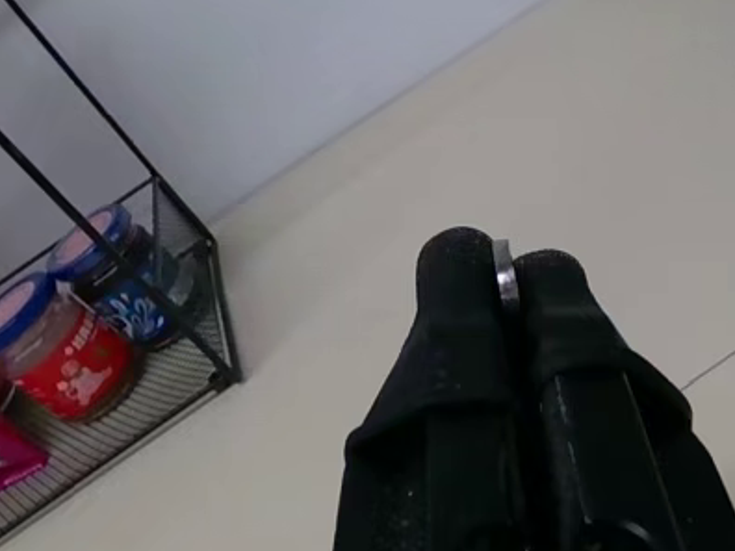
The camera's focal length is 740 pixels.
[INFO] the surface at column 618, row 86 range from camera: 411 mm
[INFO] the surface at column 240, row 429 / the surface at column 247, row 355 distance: 57 mm
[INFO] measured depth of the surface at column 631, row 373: 69 mm
